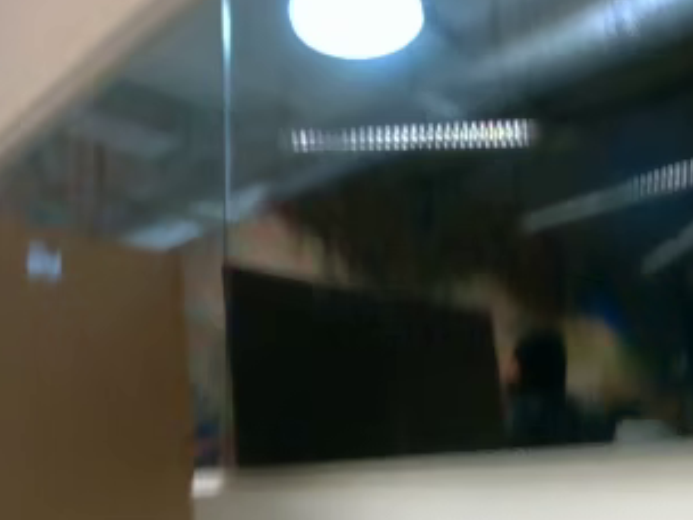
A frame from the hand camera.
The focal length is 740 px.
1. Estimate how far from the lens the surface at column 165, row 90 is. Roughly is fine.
Measured from the camera, the surface at column 165, row 90 is 1.7 metres away.
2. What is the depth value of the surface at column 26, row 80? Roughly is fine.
Relative to the camera, the surface at column 26, row 80 sits at a depth of 1.3 metres.
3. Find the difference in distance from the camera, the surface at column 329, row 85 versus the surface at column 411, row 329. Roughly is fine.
The front-to-back separation from the surface at column 411, row 329 back to the surface at column 329, row 85 is 0.5 metres.
